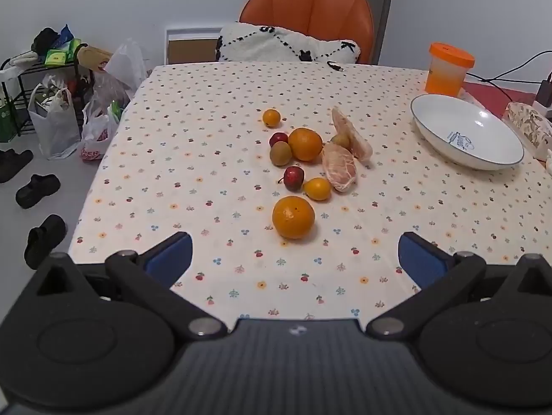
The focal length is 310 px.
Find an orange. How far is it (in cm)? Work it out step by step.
Location: (291, 214)
Edges: (293, 195), (293, 238)
Apparent span = 238 - 195 = 43 px
True span: about 4.0 cm
Distance from the camera = focal length * true span / apparent span = 310 * 4.0 / 43 = 28.8 cm
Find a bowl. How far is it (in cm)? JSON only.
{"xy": [464, 132], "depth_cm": 49.6}
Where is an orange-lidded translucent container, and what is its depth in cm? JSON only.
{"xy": [450, 62], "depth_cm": 56.0}
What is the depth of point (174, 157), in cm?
36.8
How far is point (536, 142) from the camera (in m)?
0.465
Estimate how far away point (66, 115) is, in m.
1.339
